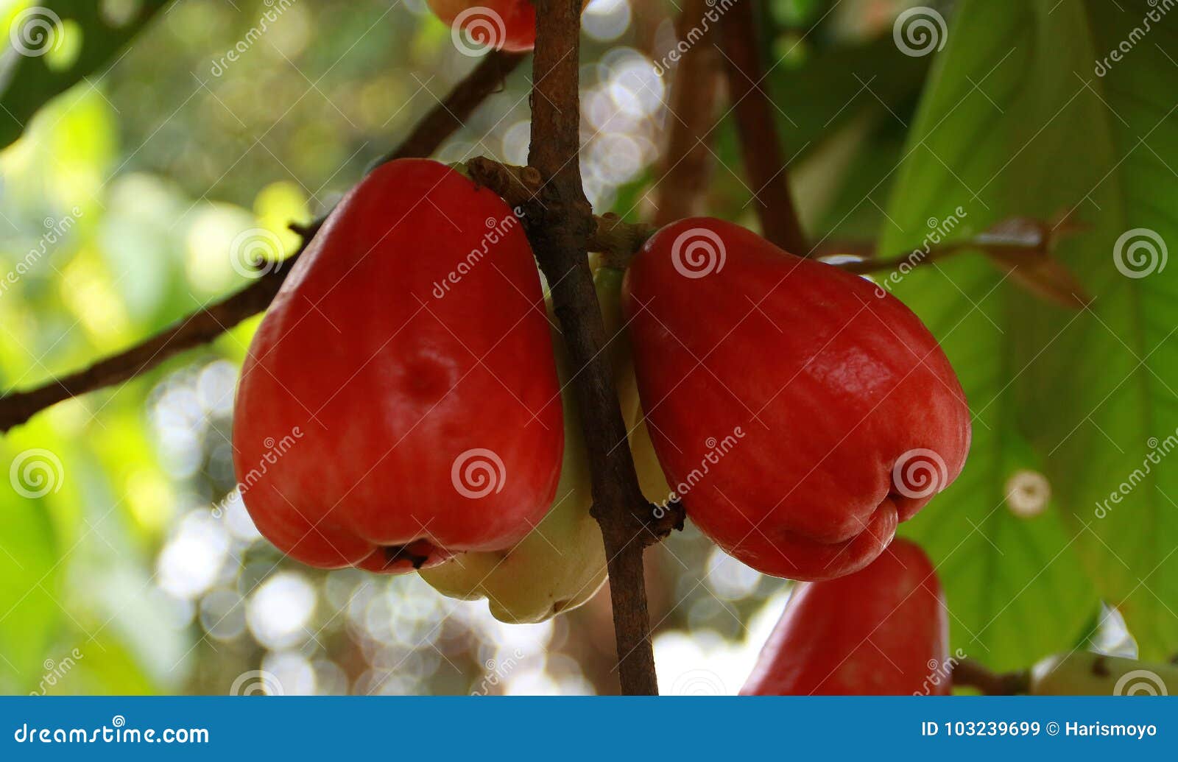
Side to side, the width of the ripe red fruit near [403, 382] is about 4.9 cm.
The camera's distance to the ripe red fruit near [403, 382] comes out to 26.3 cm.
